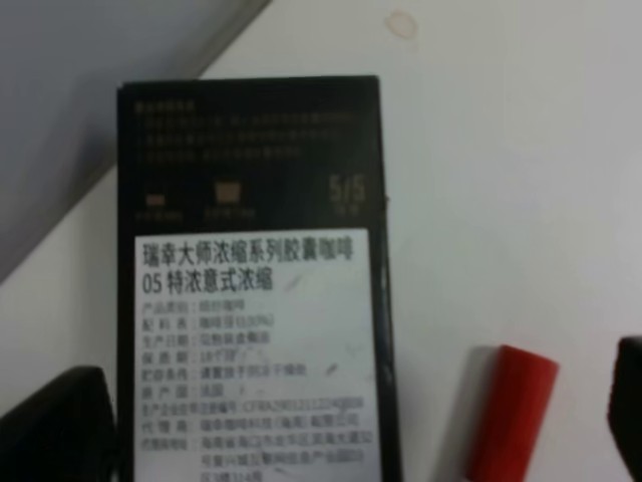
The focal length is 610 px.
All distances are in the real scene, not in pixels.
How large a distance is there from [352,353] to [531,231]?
0.207 ft

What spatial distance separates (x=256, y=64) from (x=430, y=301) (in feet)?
0.282

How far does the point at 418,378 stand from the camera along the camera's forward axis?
162mm

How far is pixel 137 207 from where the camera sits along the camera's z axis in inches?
5.88

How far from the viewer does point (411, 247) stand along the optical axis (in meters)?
0.169

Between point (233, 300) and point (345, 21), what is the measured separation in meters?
0.092

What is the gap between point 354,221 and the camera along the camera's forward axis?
148 millimetres

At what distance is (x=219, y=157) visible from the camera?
15.1 centimetres

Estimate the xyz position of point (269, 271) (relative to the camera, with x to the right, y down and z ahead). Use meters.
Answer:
(-0.012, 0.008, 0.146)

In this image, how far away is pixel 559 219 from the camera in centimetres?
17.0

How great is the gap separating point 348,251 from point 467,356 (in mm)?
46

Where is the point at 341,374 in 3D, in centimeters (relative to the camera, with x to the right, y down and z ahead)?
(0.5, 3.2, 14.3)

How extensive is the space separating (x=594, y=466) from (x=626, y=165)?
0.082 metres

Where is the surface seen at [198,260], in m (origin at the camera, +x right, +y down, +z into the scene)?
(-0.029, 0.006, 0.147)

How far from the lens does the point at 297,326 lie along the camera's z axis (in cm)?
14.4

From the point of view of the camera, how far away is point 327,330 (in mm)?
144

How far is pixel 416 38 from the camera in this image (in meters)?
0.181

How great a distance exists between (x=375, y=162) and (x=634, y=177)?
0.077 meters
